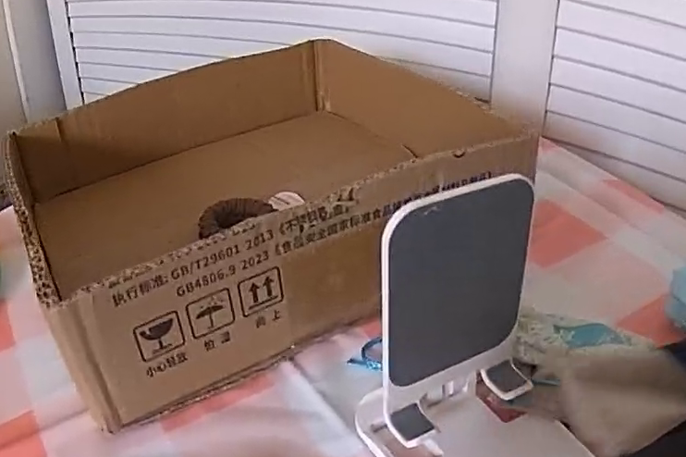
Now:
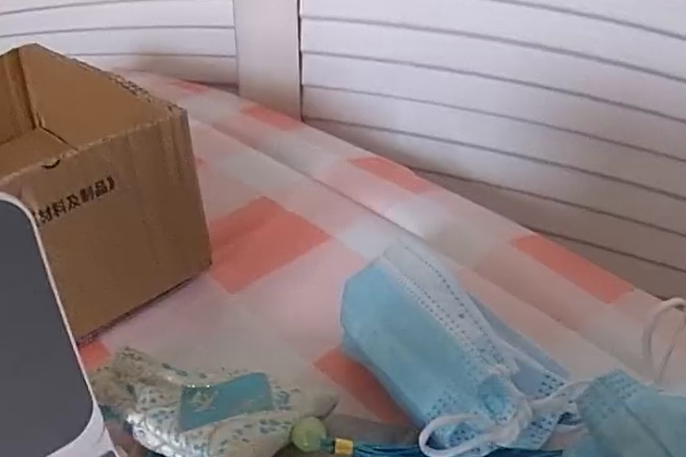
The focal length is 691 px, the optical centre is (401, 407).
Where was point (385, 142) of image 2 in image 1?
[610, 166]
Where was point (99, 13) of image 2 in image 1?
[351, 16]
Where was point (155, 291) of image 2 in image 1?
hidden
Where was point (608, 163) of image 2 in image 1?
out of view
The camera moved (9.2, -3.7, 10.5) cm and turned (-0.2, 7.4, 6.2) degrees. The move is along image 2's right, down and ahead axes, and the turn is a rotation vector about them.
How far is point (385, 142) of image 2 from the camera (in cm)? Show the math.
Same point in image 1: (610, 166)
Lens distortion: too large to triangulate
Estimated depth: about 43.9 cm
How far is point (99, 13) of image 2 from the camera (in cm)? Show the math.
Same point in image 1: (351, 16)
Lens distortion: too large to triangulate
Estimated depth: about 47.9 cm
